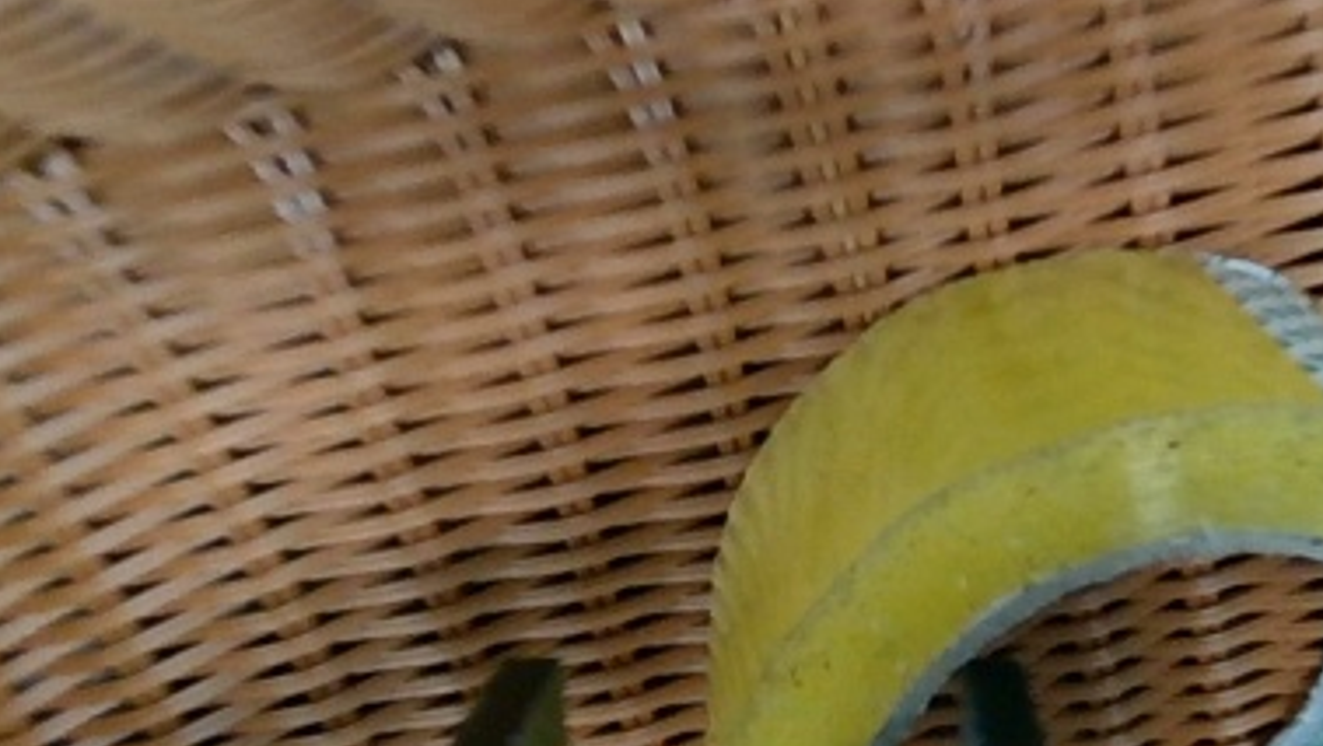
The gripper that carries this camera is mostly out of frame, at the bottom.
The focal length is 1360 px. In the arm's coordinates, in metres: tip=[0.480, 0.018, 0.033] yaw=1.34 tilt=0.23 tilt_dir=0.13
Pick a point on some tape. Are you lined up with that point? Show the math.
Tape: pixel (1048, 429)
Spot straight below the gripper: (758, 731)
Offset right in the picture ≈ 0.030 m
Offset up in the picture ≈ 0.046 m
Picture right, in the arm's axes = (cos(yaw), sin(yaw)) = (cos(1.34), sin(1.34)) = (0.229, 0.973)
Picture up, in the arm's axes = (-sin(yaw), cos(yaw)) = (-0.973, 0.229)
Move = offset right × picture right + offset up × picture up = 0.030 × (0.229, 0.973) + 0.046 × (-0.973, 0.229) = (-0.038, 0.040) m
Goal = tip + move = (0.480, 0.018) + (-0.038, 0.040) = (0.442, 0.058) m
Length of the move = √((-0.038)² + 0.040²) = 0.055 m
Lined up (within 0.02 m)? 0.055 ≥ 0.02, so no
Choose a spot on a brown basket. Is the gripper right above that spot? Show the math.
Brown basket: pixel (330, 106)
Spot straight below the gripper: (758, 731)
Offset right in the picture ≈ -0.049 m
Offset up in the picture ≈ 0.073 m
Picture right, in the arm's axes = (cos(yaw), sin(yaw)) = (cos(1.34), sin(1.34)) = (0.229, 0.973)
Picture up, in the arm's axes = (-sin(yaw), cos(yaw)) = (-0.973, 0.229)
Move = offset right × picture right + offset up × picture up = -0.049 × (0.229, 0.973) + 0.073 × (-0.973, 0.229) = (-0.082, -0.031) m
Goal = tip + move = (0.480, 0.018) + (-0.082, -0.031) = (0.398, -0.013) m
Length of the move = √((-0.082)² + (-0.031)²) = 0.088 m
Lined up (within 0.02 m)? 0.088 ≥ 0.02, so no
